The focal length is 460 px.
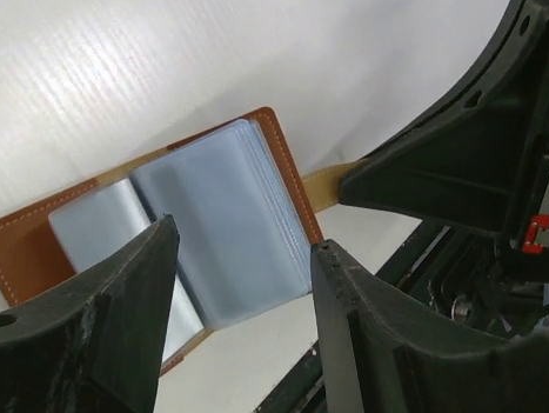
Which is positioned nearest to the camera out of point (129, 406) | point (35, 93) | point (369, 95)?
point (129, 406)

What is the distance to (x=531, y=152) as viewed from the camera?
7.35 inches

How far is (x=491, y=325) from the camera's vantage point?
40.4 centimetres

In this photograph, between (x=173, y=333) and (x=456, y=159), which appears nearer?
(x=456, y=159)

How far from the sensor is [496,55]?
0.195 meters

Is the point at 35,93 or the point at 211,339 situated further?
the point at 211,339

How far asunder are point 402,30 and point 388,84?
1.98 inches

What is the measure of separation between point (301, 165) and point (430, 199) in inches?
3.84

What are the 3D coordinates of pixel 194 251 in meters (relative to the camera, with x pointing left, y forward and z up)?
(0.040, 0.233, -0.022)

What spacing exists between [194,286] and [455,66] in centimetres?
30.5

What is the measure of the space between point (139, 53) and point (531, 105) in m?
0.187

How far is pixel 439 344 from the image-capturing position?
0.067m

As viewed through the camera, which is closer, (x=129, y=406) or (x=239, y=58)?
(x=129, y=406)

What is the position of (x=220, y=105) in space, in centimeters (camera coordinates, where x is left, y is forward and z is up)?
(3.2, 26.7, 5.9)

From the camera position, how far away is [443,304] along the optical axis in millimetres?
370

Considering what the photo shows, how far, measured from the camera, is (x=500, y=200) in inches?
8.30

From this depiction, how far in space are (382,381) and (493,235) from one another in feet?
0.562

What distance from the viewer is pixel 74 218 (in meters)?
0.212

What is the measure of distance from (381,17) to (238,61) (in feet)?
0.462

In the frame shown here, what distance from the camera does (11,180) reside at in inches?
8.02

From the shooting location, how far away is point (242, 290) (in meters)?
0.237

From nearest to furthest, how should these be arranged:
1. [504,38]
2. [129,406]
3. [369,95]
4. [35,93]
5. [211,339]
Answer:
[129,406] < [504,38] < [35,93] < [211,339] < [369,95]

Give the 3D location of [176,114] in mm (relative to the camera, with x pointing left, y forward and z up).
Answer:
(54, 251, 51)
